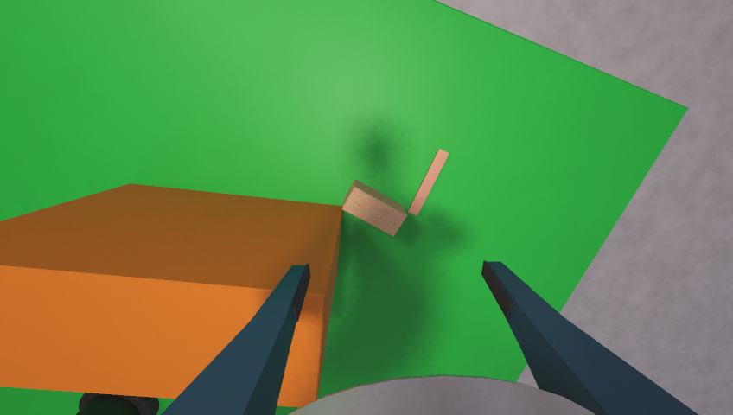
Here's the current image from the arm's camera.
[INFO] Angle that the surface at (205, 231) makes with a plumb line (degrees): 0°
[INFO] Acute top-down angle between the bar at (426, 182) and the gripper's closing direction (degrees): 65°
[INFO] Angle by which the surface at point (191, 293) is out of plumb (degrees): 90°
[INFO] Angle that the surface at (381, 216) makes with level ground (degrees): 0°
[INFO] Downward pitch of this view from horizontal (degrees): 73°
